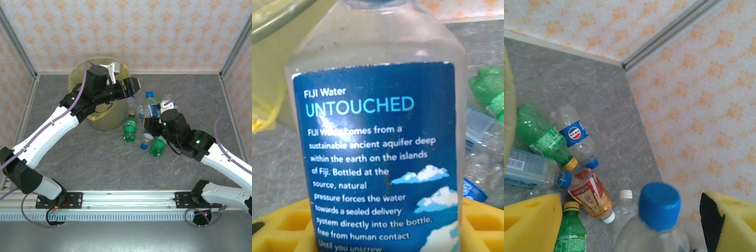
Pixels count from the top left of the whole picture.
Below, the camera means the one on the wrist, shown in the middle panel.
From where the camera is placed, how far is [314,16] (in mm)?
167

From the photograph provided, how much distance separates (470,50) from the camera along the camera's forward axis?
443 millimetres

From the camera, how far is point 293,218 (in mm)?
72

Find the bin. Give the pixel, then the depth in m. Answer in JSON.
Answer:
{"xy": [259, 68], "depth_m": 0.174}

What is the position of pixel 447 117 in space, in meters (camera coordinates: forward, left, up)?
(0.049, -0.017, 0.002)

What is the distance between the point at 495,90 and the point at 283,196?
17.18 inches

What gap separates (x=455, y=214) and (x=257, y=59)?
0.179 m

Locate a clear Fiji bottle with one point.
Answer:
(380, 146)

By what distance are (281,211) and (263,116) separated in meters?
0.208

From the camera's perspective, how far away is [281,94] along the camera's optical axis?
20.9 cm

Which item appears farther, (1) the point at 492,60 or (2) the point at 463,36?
(2) the point at 463,36

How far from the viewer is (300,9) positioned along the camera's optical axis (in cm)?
15.7

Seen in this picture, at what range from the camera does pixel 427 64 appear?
46 mm

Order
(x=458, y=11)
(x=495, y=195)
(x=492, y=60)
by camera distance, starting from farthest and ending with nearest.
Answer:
(x=458, y=11)
(x=492, y=60)
(x=495, y=195)

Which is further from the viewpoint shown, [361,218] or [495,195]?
[495,195]

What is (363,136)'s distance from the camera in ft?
0.156

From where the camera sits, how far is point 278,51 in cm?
17.0

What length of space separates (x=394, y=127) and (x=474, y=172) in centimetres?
25.8

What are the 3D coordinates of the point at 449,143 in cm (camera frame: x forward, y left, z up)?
(5.0, -1.8, -0.4)
